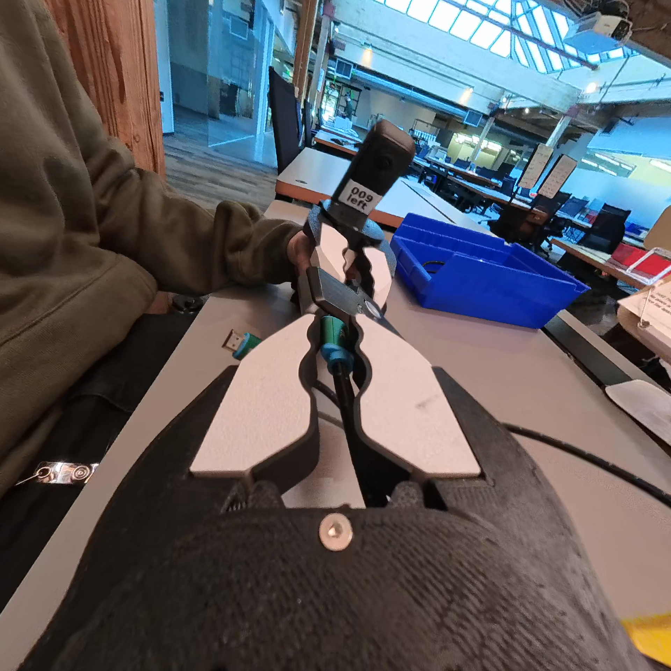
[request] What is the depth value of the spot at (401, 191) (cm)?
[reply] 126.2cm
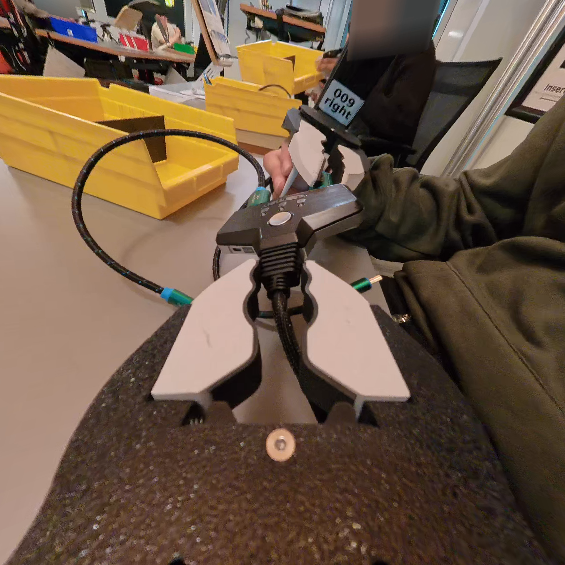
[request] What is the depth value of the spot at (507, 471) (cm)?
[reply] 17.9cm
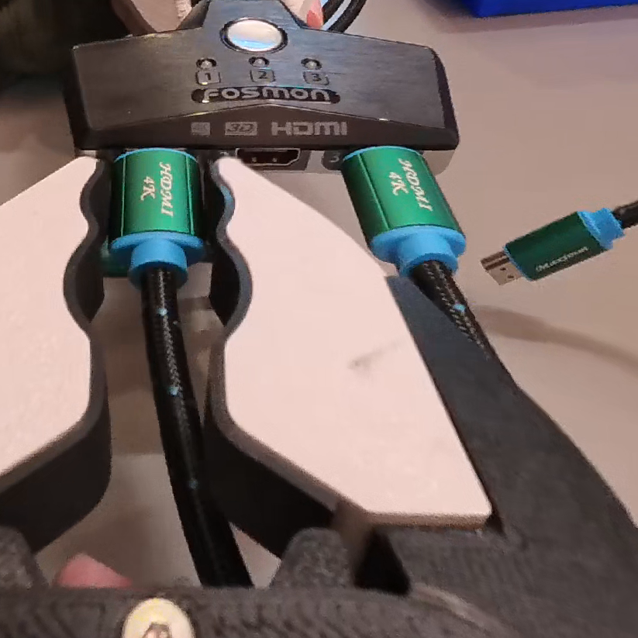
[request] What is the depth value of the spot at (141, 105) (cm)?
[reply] 13.2cm
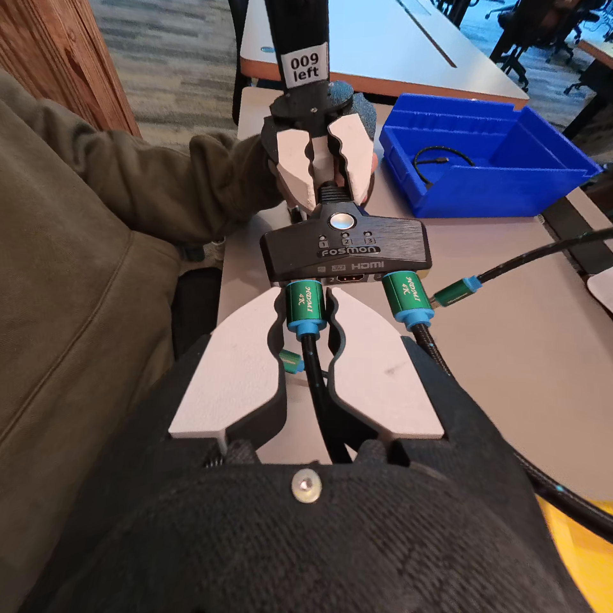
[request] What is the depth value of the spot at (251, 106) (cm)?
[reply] 56.0cm
